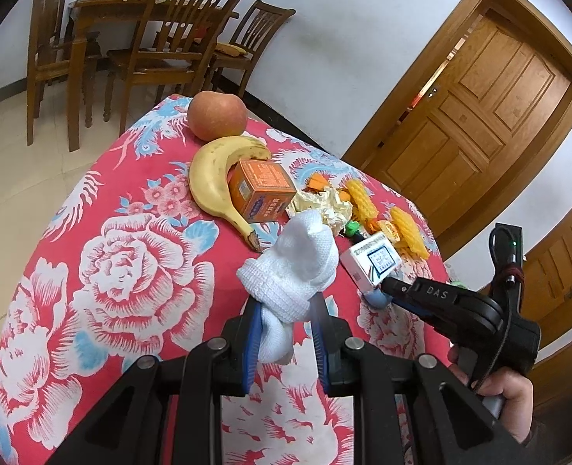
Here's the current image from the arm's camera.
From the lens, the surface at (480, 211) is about 113 centimeters away.
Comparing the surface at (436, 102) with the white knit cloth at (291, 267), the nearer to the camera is the white knit cloth at (291, 267).
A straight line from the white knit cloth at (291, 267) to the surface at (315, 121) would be 164 centimeters long.
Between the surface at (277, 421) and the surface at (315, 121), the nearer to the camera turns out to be the surface at (277, 421).
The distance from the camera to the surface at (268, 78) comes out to 156 centimeters.
